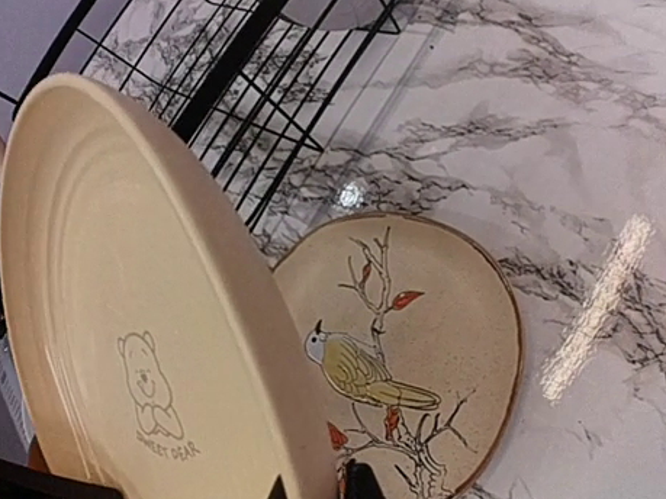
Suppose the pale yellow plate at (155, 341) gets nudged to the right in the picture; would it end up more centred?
yes
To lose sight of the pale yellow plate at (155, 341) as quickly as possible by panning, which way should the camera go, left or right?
right
